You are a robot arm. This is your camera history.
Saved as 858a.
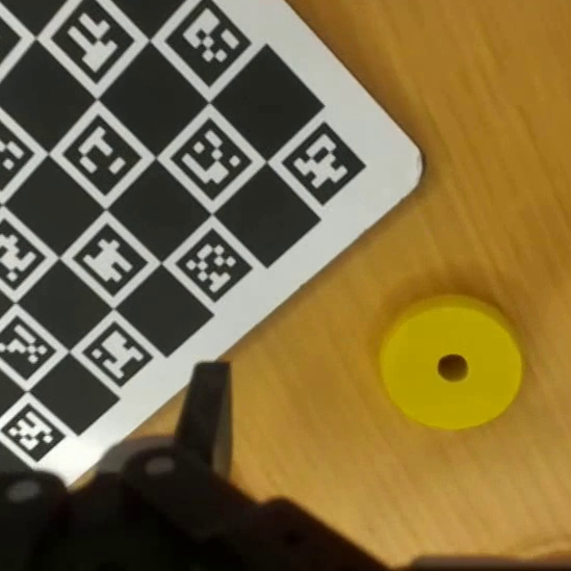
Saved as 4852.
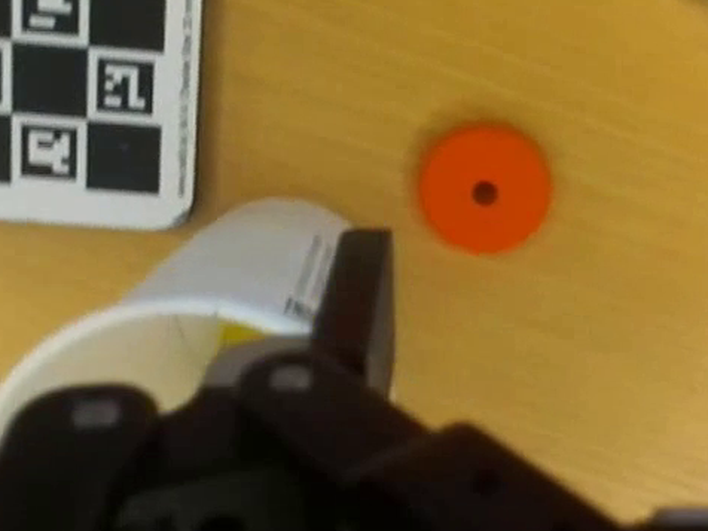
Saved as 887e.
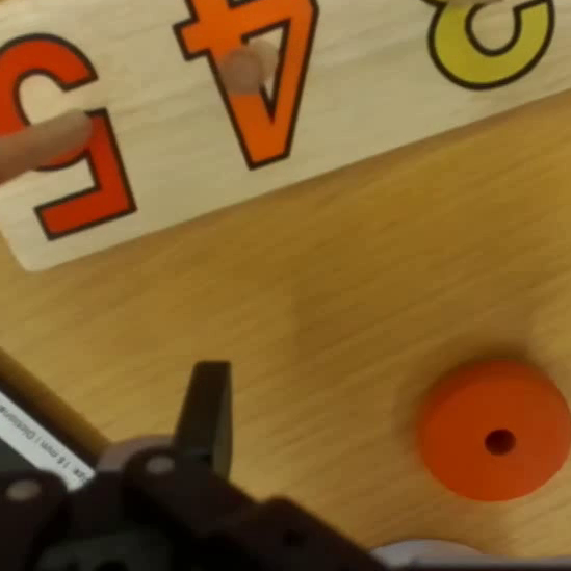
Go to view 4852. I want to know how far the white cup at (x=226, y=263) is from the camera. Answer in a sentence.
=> The camera sees the white cup at (x=226, y=263) at a depth of 0.239 meters.
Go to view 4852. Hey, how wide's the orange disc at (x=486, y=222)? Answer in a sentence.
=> The orange disc at (x=486, y=222) has a width of 0.039 meters.
